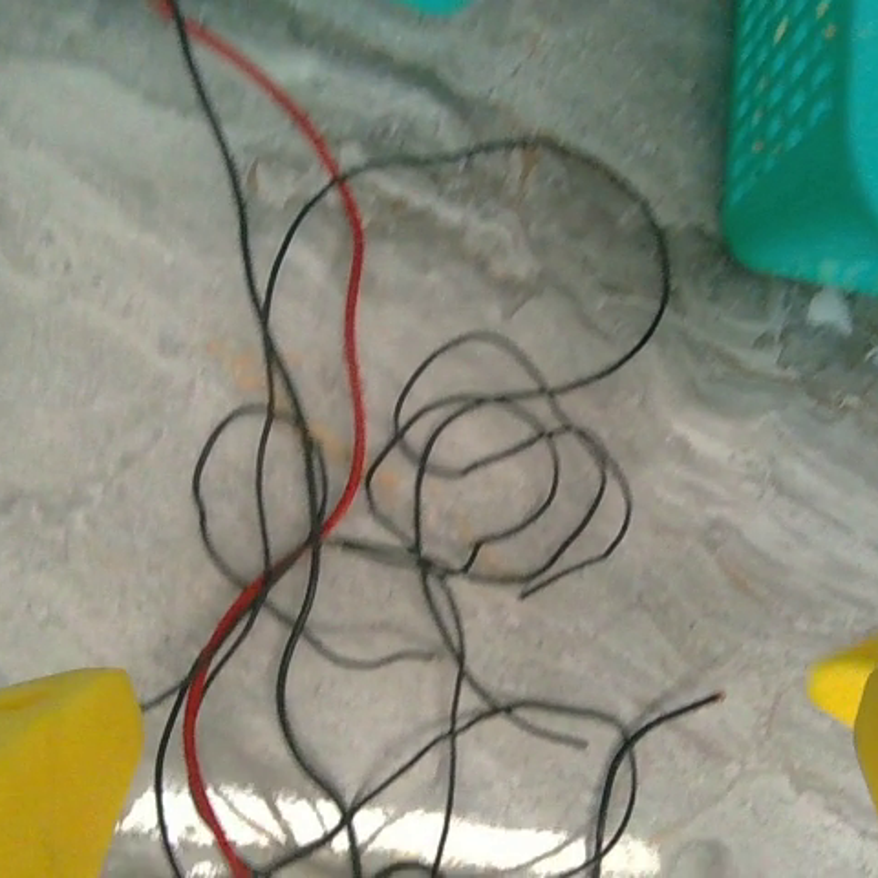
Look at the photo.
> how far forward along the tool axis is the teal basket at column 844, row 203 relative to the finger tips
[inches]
4.6
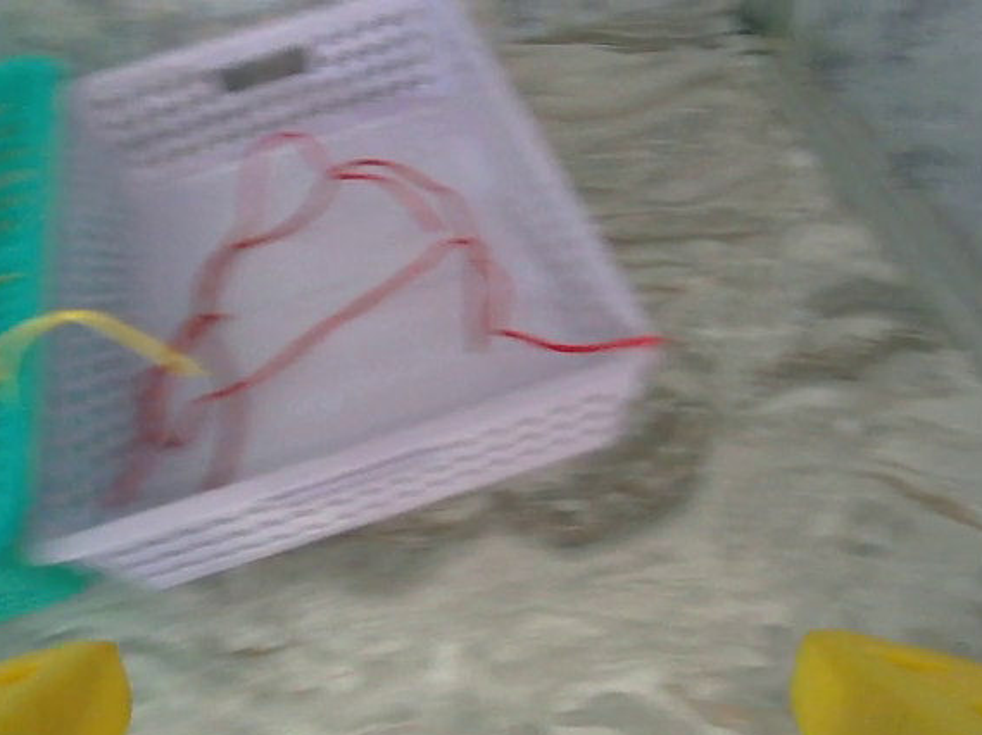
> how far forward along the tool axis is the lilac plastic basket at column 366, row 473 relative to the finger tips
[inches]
6.4
